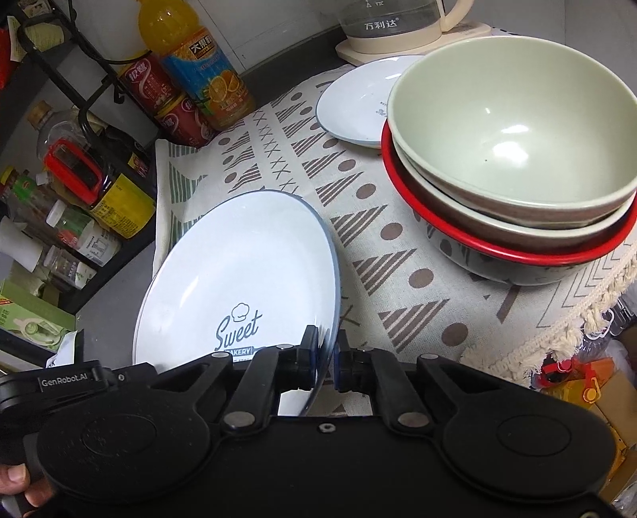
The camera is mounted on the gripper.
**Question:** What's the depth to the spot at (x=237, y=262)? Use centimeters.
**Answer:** 21.7 cm, roughly.

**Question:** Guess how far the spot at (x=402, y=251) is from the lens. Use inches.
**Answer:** I'd say 8.3 in.

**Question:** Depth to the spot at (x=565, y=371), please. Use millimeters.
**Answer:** I'd say 142 mm.

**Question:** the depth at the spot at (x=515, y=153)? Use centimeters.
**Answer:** Around 17.2 cm.

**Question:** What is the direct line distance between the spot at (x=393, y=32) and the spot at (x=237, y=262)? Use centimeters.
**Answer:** Roughly 33.3 cm in a straight line.

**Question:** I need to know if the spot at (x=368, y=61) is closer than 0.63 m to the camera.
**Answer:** yes

